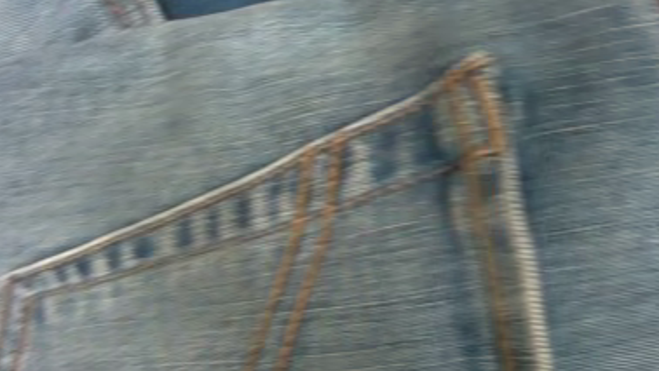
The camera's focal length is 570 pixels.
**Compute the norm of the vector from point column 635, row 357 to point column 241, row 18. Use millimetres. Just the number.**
101

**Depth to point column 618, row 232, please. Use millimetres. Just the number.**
96

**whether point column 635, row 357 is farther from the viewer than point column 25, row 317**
no

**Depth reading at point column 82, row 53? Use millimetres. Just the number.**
129

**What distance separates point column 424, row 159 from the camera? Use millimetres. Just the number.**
104

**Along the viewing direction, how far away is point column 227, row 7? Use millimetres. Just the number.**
126

